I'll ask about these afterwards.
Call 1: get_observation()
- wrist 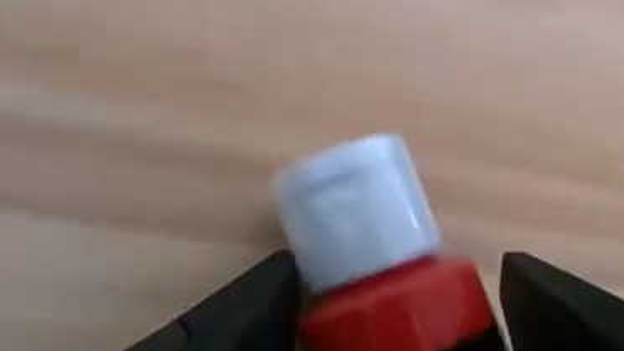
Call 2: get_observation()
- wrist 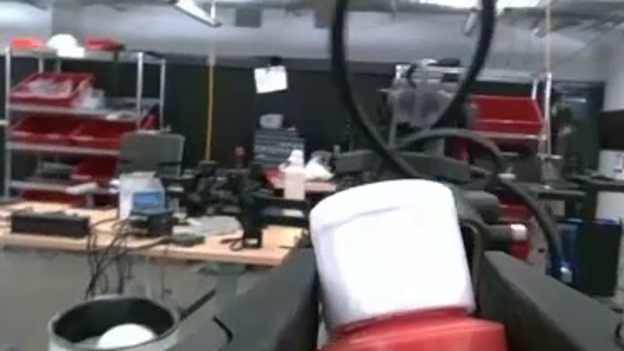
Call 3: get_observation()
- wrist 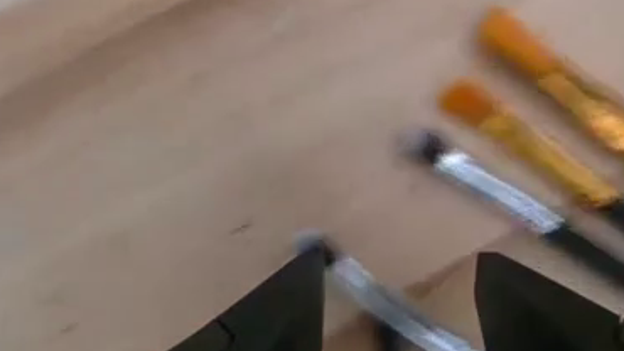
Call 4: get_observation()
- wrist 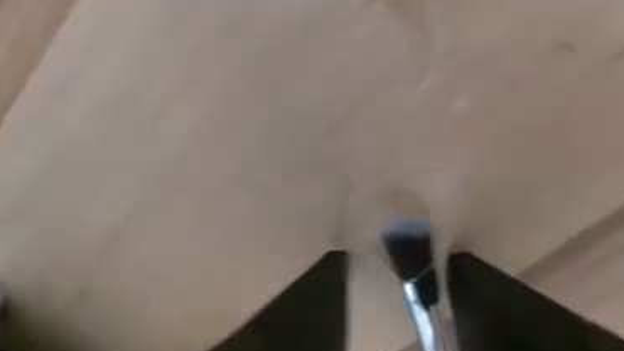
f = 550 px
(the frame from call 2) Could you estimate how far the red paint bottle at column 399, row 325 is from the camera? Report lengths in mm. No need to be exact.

around 83 mm

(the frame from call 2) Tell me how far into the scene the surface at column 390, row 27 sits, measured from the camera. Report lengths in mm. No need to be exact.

around 4900 mm

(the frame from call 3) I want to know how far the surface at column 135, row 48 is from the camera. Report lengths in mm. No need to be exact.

around 125 mm

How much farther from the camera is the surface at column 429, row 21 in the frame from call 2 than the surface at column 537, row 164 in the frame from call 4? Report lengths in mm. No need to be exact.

4786 mm

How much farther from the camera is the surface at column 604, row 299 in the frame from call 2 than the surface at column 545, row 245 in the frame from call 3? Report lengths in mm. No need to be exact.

3467 mm

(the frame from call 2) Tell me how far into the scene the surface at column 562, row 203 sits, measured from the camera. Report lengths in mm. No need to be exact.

around 3773 mm

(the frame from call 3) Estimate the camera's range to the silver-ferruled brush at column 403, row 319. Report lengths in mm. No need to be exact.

around 128 mm

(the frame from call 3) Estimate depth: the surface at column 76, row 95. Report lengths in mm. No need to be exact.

around 123 mm

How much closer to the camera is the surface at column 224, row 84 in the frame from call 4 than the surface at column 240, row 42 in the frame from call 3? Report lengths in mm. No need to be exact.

34 mm

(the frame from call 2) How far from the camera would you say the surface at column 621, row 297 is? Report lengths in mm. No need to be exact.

around 3810 mm

